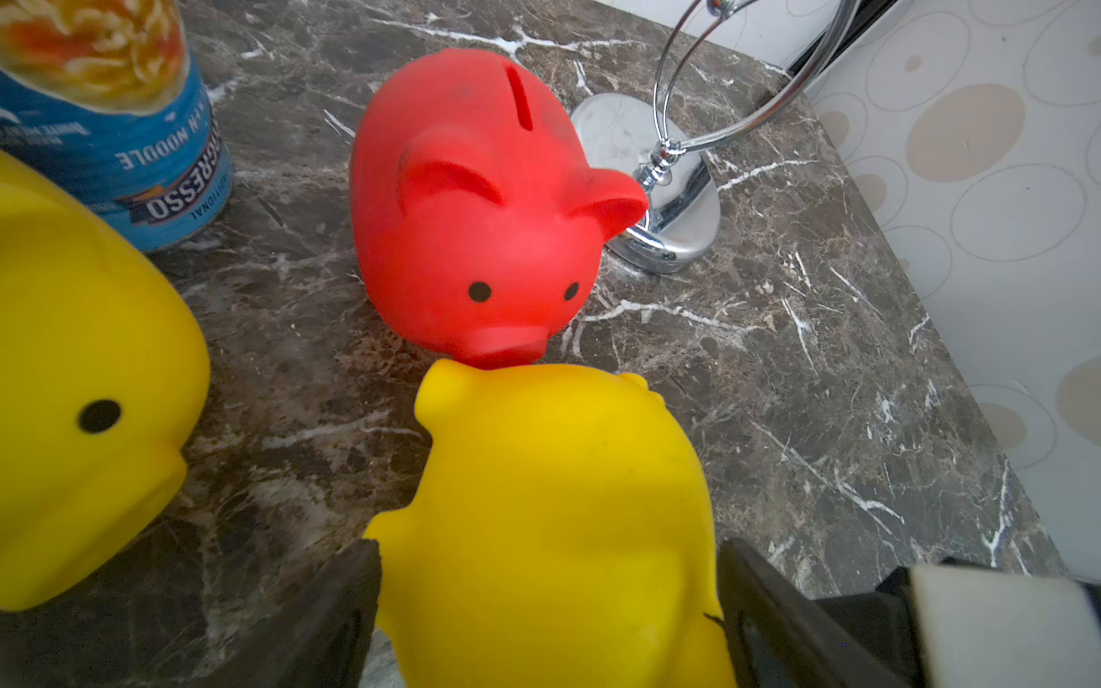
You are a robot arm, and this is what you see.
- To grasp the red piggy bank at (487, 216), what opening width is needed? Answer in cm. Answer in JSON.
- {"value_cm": 10.0}
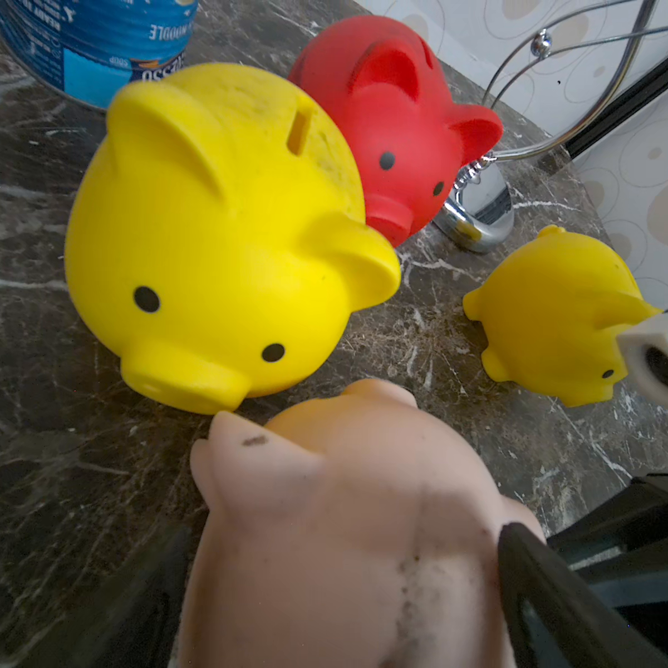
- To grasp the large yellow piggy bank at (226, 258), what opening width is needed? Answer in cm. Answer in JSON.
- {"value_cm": 9.9}
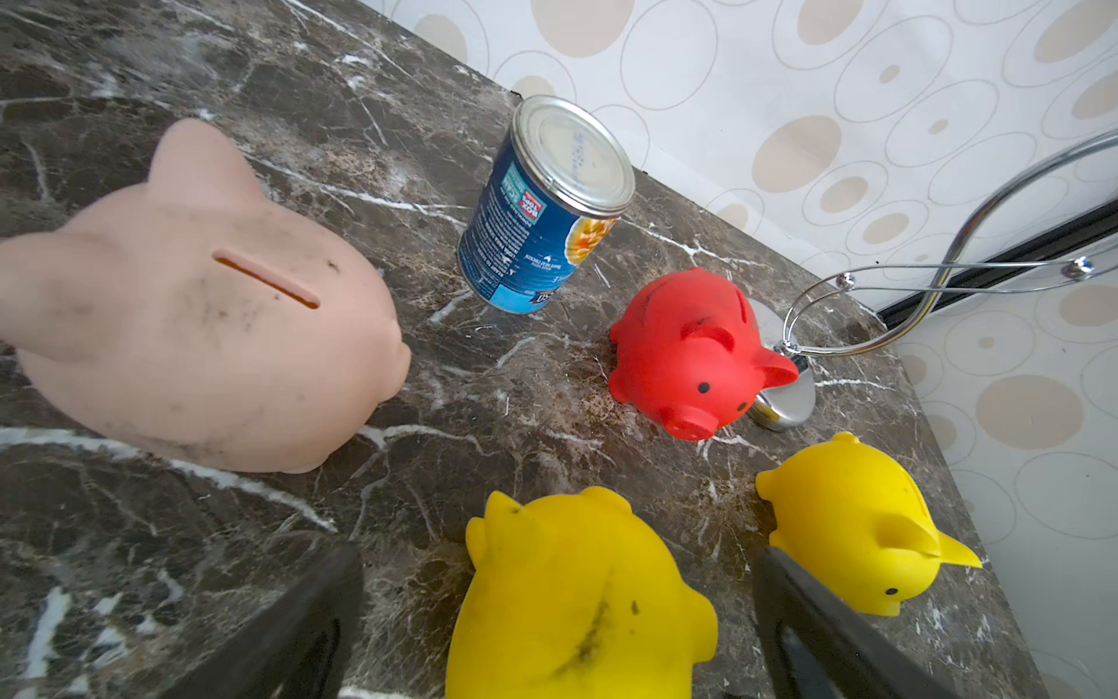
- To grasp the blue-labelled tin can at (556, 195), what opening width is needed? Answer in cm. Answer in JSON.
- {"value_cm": 7.8}
